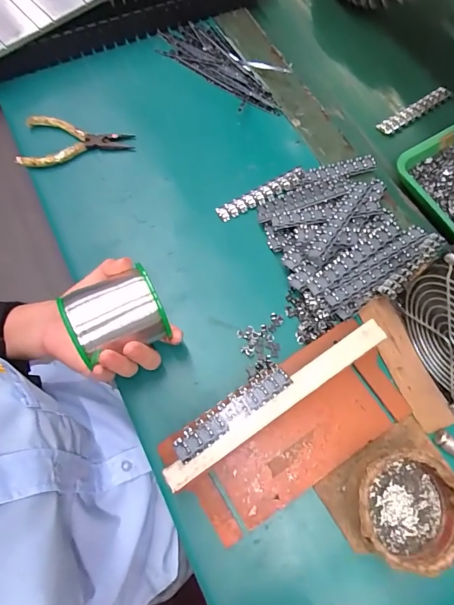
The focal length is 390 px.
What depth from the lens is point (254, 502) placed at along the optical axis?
12.81 inches

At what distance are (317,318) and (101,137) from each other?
1.045 ft

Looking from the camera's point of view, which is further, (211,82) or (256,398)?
(211,82)

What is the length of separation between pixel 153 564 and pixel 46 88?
607 mm

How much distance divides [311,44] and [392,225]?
29.3 cm

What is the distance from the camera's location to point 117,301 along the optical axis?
1.034 feet

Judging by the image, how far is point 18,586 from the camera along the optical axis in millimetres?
231

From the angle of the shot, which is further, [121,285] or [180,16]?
[180,16]

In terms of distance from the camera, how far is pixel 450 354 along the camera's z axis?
0.33 meters

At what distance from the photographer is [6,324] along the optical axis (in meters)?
0.37

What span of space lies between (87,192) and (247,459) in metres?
0.33

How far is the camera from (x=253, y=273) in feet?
1.33

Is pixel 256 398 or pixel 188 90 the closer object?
pixel 256 398

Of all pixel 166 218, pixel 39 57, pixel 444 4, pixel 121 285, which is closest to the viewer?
pixel 121 285

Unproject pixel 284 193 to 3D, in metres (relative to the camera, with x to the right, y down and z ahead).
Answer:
(0.063, -0.119, 0.428)

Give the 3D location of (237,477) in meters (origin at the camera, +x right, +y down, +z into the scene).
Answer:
(0.009, 0.149, 0.331)

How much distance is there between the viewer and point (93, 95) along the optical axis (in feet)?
1.71

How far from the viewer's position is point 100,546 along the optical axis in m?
0.37

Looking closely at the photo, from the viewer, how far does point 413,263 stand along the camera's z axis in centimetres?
38.6

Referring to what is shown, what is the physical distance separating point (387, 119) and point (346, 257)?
224 millimetres

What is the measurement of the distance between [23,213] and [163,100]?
1.02 meters

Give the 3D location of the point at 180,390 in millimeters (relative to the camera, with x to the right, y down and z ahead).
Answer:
(-44, 83, 364)

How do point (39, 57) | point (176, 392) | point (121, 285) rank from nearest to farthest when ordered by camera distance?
point (121, 285), point (176, 392), point (39, 57)
